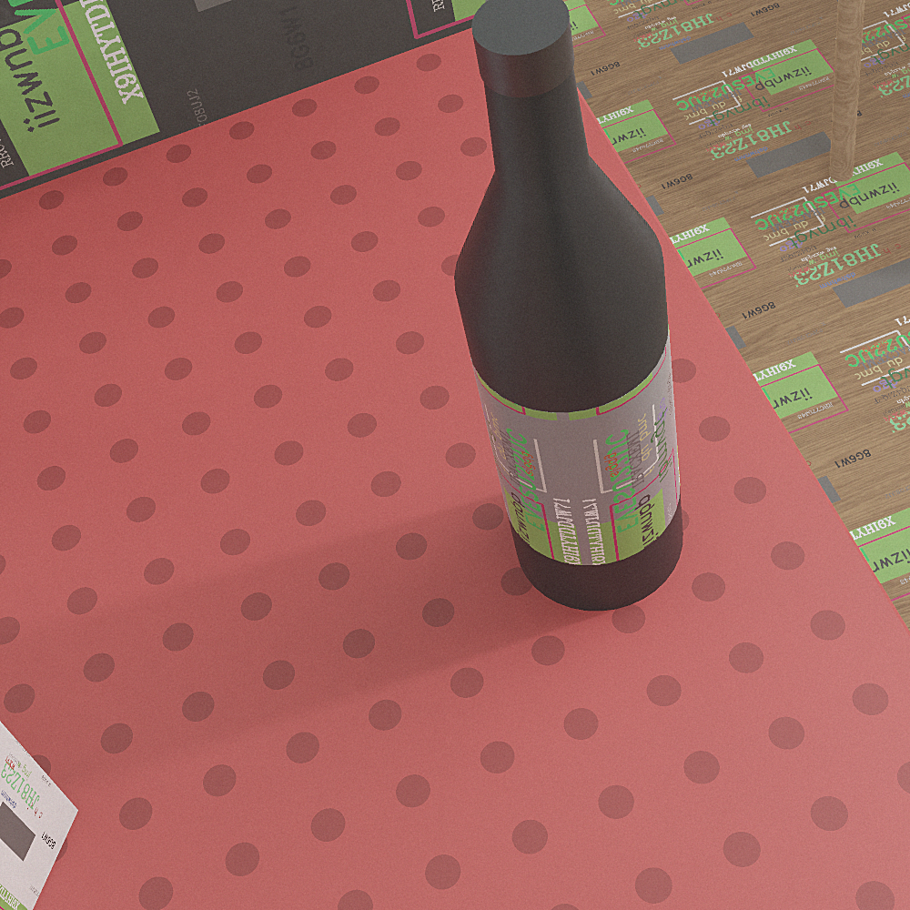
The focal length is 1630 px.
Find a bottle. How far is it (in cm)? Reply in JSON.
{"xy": [568, 331], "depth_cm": 56.3}
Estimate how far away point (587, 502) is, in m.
0.647
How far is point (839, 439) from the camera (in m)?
1.751
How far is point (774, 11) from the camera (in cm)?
214.2
